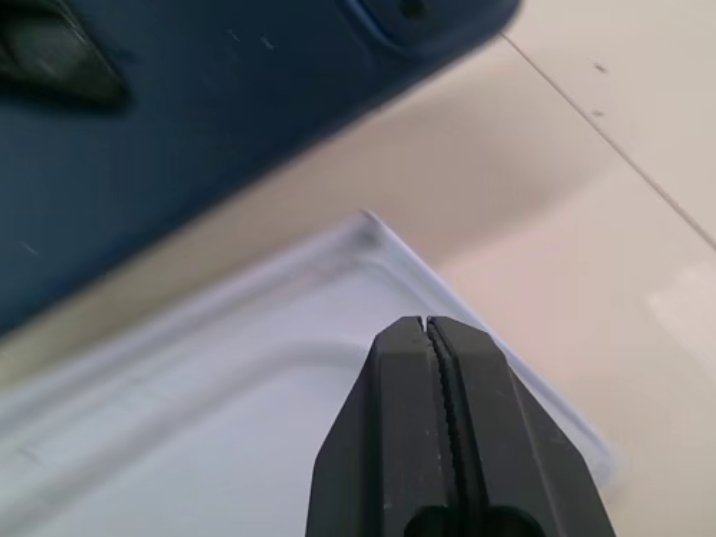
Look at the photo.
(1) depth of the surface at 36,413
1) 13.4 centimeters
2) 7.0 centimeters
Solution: 1
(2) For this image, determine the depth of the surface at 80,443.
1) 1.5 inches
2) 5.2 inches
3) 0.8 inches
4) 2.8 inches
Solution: 2
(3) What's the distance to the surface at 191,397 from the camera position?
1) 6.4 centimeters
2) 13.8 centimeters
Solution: 2
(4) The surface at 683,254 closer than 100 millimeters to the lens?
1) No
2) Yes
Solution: 1
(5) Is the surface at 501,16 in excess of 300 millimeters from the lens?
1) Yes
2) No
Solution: 2
